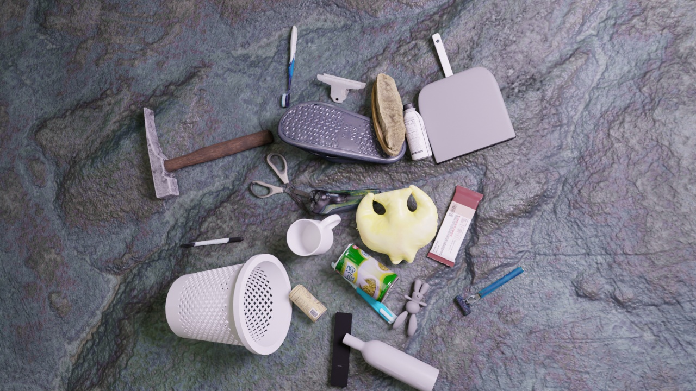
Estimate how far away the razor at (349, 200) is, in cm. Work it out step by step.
Edges: (310, 192), (381, 191)
Physical size across the view ≈ 14.8 cm
Size in the image = sqrt((381 - 310)^2 + (192 - 191)^2) = 71 px
Focal length ≈ 500 px
Depth = focal length * physical size / size in the image = 500 * 14.8 / 71 = 104.2 cm
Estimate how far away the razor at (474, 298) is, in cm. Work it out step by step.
Edges: (456, 304), (524, 270)
Physical size across the view ≈ 14.7 cm
Size in the image = sqrt((524 - 456)^2 + (304 - 270)^2) = 76 px
Depth = focal length * physical size / size in the image = 500 * 14.7 / 76 = 96.7 cm
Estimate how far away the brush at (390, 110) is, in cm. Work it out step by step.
Edges: (383, 73), (392, 156)
Physical size across the view ≈ 17.0 cm
Size in the image = sqrt((392 - 383)^2 + (156 - 73)^2) = 83 px
Depth = focal length * physical size / size in the image = 500 * 17.0 / 83 = 102.4 cm
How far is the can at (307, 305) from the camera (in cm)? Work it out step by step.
Edges: (292, 288), (321, 316)
Physical size across the view ≈ 8.3 cm
Size in the image = sqrt((321 - 292)^2 + (316 - 288)^2) = 40 px
Depth = focal length * physical size / size in the image = 500 * 8.3 / 40 = 103.8 cm
